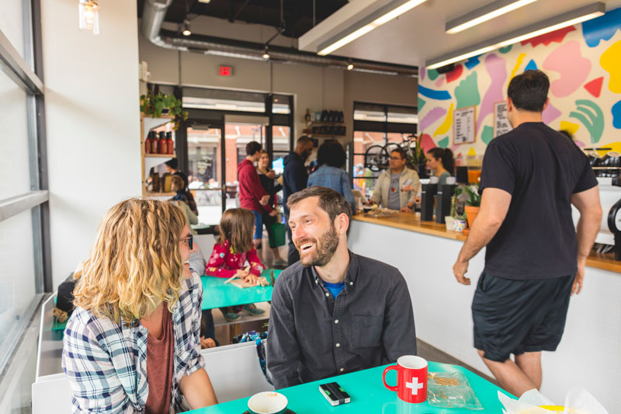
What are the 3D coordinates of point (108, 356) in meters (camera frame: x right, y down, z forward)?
(-0.61, 0.45, 1.26)

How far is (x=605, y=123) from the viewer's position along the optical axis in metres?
4.62

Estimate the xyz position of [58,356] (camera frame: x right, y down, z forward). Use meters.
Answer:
(-1.13, 0.67, 1.89)

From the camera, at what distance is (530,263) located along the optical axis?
2068 millimetres

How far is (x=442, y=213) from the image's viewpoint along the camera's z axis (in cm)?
375

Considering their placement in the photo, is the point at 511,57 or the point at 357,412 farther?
the point at 511,57

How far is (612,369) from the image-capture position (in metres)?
2.24

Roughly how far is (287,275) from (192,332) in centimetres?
42

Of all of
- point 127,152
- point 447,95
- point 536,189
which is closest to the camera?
point 536,189

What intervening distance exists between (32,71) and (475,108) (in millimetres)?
5459

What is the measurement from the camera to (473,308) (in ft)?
7.43

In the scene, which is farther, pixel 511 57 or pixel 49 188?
pixel 511 57

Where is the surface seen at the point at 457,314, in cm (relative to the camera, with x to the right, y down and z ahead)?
(112, 82, 322)

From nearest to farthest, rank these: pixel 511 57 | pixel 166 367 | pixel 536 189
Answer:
pixel 166 367
pixel 536 189
pixel 511 57

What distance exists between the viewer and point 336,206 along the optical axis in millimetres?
1771

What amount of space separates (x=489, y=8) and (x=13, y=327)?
15.1 ft

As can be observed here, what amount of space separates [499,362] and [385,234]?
2027 mm

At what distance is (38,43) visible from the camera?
3.03 meters

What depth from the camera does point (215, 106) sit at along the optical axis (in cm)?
893

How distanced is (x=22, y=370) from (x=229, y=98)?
7.64 metres

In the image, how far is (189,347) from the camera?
149 cm

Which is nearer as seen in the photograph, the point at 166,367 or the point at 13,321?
the point at 166,367

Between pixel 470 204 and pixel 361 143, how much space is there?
758 centimetres
